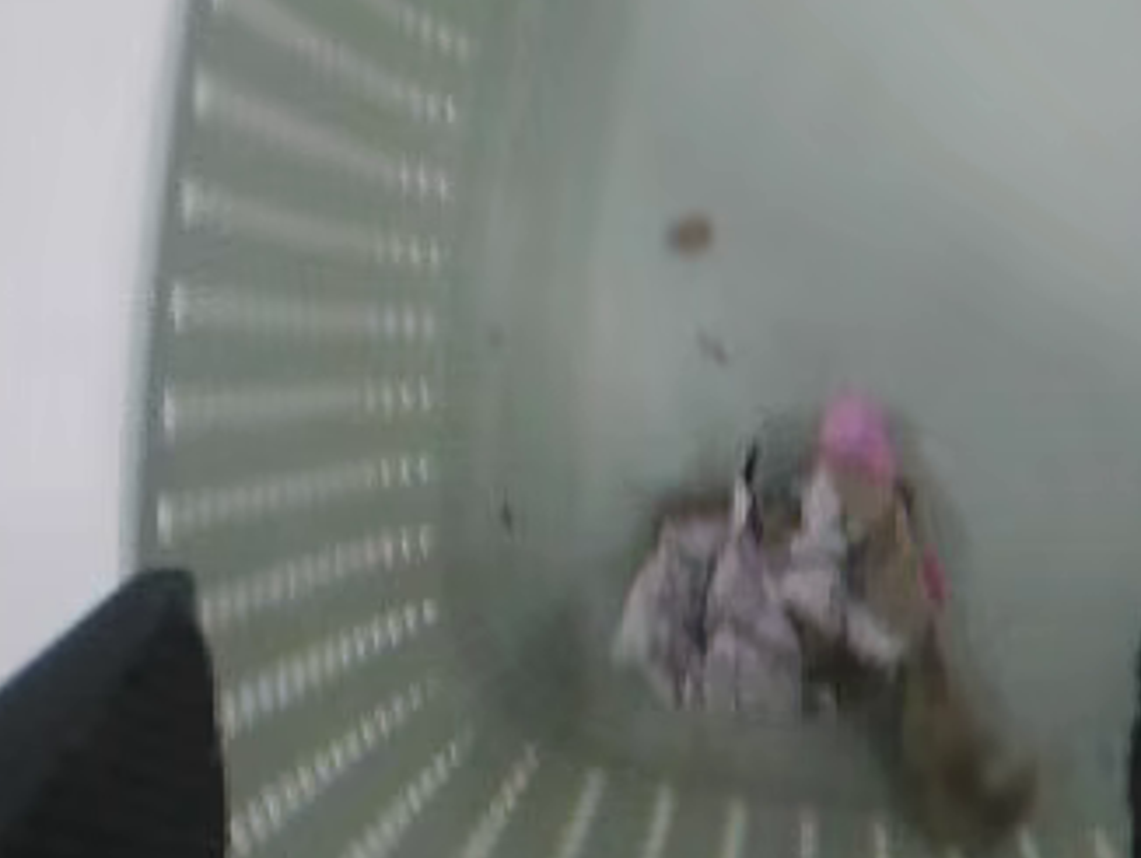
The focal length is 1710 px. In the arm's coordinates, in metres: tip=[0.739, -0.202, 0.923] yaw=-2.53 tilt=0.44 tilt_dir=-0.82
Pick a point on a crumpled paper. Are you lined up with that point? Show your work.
Crumpled paper: at (785, 586)
Going straight down, the gripper lands at: (713, 439)
Gap right in the image ≈ 0.011 m
Gap up in the image ≈ -0.020 m
Image right, in the arm's axes = (cos(yaw), sin(yaw)) = (cos(-2.53), sin(-2.53)) = (-0.819, -0.574)
Image up, in the arm's axes = (-sin(yaw), cos(yaw)) = (0.574, -0.819)
Move = gap right × image right + gap up × image up = 0.011 × (-0.819, -0.574) + (-0.020) × (0.574, -0.819) = (-0.020, 0.010) m
New position = tip + move = (0.739, -0.202) + (-0.020, 0.010) = (0.719, -0.192) m
Length of the move = √((-0.020)² + 0.010²) = 0.022 m
Lined up (within 0.02 m)? 0.022 ≥ 0.02, so no
